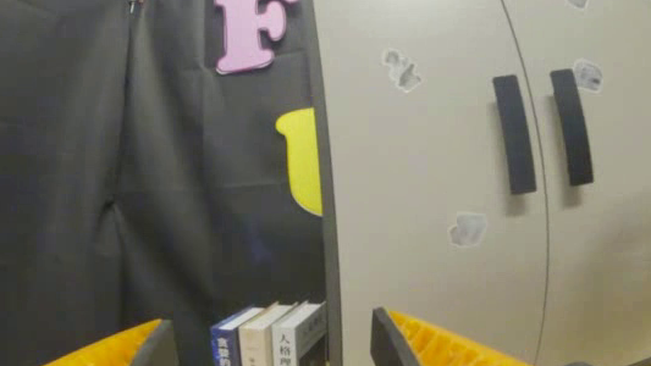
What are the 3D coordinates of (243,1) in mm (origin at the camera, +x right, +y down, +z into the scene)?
(-254, -667, 1122)

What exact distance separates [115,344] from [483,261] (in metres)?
0.42

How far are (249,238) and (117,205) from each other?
17.44 inches

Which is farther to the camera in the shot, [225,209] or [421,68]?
[225,209]

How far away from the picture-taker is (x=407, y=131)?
1.539ft

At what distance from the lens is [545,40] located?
41.0cm

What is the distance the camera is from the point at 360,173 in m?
0.48

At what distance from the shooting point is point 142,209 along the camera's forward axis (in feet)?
3.52

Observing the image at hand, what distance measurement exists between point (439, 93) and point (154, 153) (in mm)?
900

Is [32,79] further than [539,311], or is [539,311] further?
[32,79]

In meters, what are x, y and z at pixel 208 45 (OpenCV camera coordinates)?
(-0.363, -0.486, 1.112)

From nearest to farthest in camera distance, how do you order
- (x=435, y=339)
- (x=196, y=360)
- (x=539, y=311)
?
1. (x=435, y=339)
2. (x=539, y=311)
3. (x=196, y=360)

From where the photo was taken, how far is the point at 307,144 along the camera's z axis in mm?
1028

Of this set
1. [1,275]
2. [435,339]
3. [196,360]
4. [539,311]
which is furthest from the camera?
[196,360]

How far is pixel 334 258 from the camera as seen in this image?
49.0cm

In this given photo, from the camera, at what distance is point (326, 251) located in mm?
493

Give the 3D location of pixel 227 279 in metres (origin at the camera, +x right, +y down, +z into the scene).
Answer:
(-0.264, 0.317, 1.048)

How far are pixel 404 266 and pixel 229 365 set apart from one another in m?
0.34

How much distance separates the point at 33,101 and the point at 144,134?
0.37m

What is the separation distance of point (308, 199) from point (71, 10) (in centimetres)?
100.5

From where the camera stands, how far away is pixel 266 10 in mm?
1100

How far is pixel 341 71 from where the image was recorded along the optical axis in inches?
19.47

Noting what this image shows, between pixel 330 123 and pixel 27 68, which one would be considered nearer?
pixel 330 123
